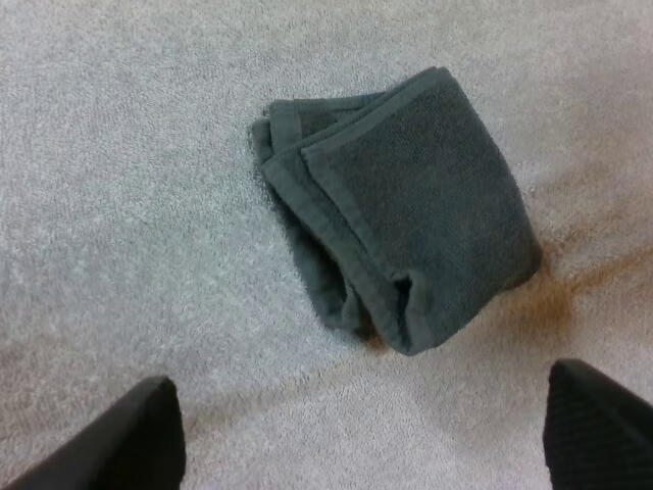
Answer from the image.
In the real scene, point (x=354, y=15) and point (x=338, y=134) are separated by 8.6 centimeters, point to point.
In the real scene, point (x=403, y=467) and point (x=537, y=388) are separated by 10.4 centimeters, point to point.
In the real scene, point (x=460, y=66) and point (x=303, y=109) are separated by 12.3 centimeters, point to point.
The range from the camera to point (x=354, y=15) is 40.2 centimeters.
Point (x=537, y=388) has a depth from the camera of 39.0 centimeters.
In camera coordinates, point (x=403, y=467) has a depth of 34.6 centimeters.
